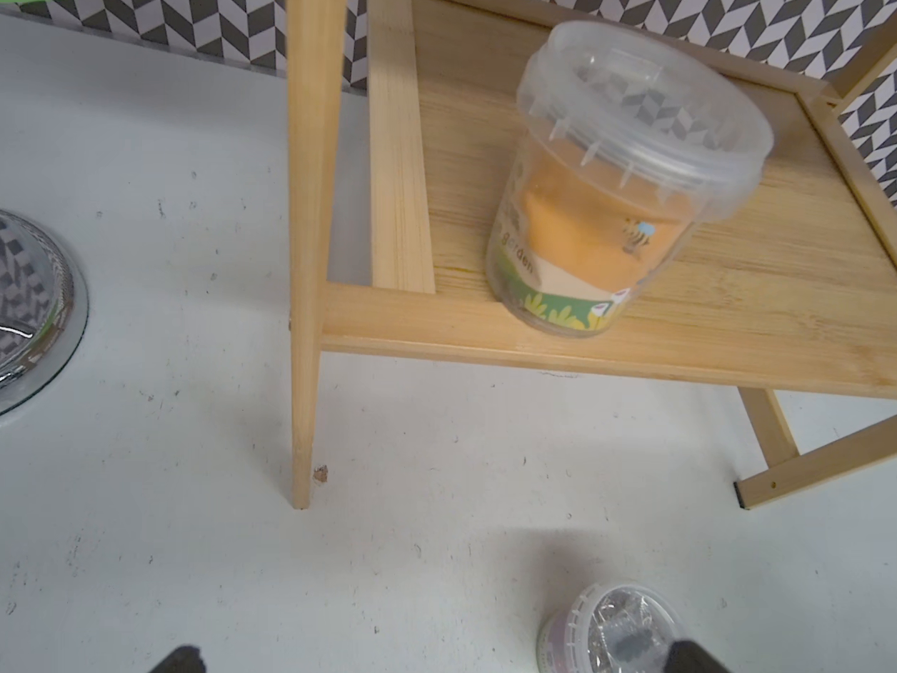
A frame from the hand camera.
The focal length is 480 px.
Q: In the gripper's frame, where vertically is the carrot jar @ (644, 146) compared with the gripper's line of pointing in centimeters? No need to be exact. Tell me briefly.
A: Should be 8 cm up.
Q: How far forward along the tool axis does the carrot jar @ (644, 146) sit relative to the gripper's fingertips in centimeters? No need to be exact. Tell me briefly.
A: 6 cm ahead.
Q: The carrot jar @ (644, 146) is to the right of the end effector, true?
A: yep
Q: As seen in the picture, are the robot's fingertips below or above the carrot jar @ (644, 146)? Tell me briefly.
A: In the picture, the robot's fingertips are below the carrot jar @ (644, 146).
